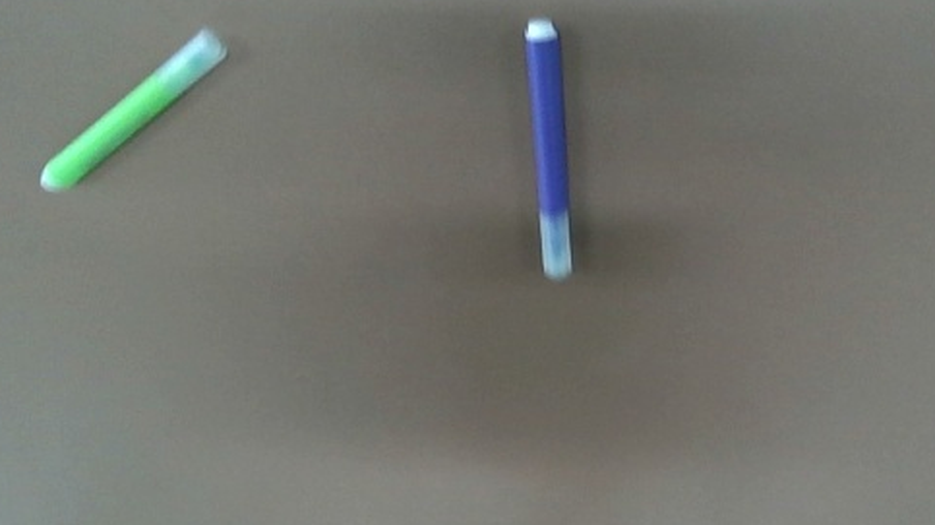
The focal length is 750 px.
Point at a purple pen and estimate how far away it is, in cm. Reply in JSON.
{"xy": [542, 53], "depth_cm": 35.7}
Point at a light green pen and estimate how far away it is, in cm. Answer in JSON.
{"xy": [204, 51], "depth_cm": 37.3}
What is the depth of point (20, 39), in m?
0.381
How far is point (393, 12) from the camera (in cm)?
36.3
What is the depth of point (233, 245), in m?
0.432
